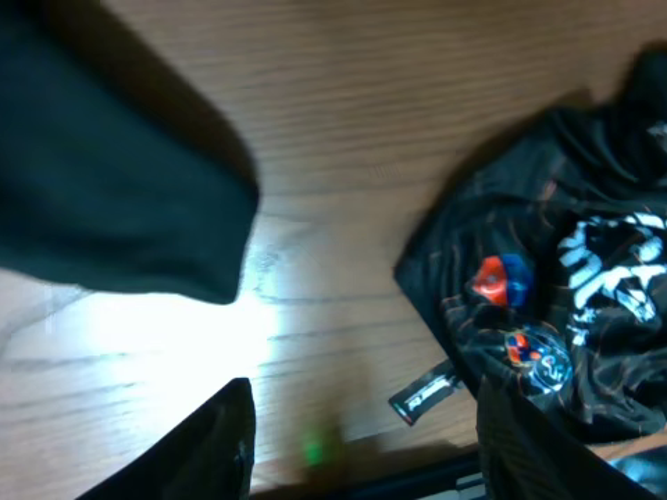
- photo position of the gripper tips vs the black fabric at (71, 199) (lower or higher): lower
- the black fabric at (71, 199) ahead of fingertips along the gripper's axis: 5.2 inches
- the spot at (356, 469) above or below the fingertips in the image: below
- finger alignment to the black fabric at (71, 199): left: 5.5 inches and up: 0.1 inches
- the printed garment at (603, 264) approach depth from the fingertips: 6.9 inches
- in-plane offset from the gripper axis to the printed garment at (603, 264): right: 5.8 inches and down: 2.0 inches
